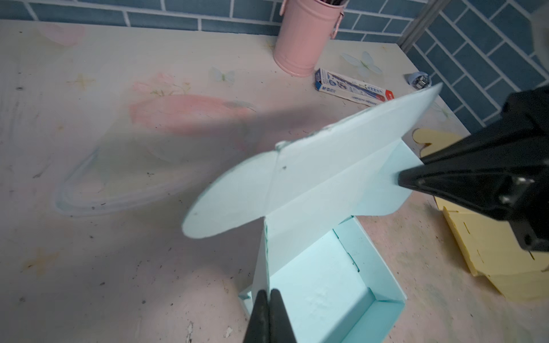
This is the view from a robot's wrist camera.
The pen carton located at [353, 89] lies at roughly 0.40 m from the camera.
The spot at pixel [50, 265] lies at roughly 0.18 m from the camera.
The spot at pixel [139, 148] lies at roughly 0.25 m from the camera.
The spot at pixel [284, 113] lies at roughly 0.34 m from the camera.
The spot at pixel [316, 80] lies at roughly 0.40 m from the camera.
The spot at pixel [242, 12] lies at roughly 0.40 m from the camera.
